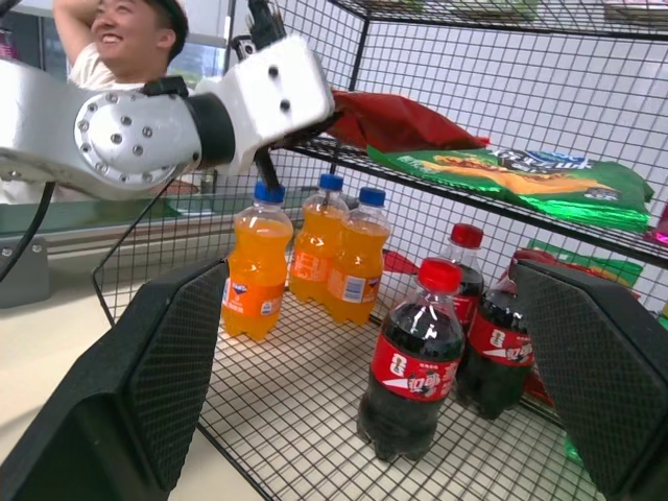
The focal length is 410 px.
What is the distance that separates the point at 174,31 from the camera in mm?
879

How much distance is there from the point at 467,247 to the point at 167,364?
1.173 ft

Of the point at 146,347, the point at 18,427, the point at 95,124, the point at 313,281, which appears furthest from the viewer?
the point at 313,281

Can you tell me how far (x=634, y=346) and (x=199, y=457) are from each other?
290 mm

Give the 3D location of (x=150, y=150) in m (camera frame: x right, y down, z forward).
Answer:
(-0.091, -0.049, 0.207)

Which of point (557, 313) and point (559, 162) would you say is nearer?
point (557, 313)

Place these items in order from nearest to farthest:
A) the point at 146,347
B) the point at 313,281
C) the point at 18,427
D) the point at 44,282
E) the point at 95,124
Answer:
the point at 146,347 < the point at 95,124 < the point at 18,427 < the point at 44,282 < the point at 313,281

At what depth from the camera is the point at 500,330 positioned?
1.131 ft

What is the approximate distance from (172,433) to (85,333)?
37.7 centimetres

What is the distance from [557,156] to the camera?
13.26 inches

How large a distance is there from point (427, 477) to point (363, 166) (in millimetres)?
239

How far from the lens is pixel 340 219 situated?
1.576ft

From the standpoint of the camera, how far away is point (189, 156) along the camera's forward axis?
0.222 metres

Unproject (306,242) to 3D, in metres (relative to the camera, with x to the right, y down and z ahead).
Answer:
(-0.029, -0.007, 0.499)

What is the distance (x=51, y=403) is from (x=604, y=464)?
0.087 m

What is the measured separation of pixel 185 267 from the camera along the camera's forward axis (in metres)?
0.088

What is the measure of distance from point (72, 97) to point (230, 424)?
0.804 feet

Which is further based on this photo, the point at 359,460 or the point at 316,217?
the point at 316,217

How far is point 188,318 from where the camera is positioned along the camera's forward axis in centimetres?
7.6

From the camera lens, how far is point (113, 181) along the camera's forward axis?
0.667ft

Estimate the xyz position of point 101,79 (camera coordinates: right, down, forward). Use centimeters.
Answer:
(-50.3, -36.9, 89.3)

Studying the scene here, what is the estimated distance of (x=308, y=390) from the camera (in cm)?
36.9

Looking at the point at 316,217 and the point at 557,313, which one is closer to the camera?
the point at 557,313
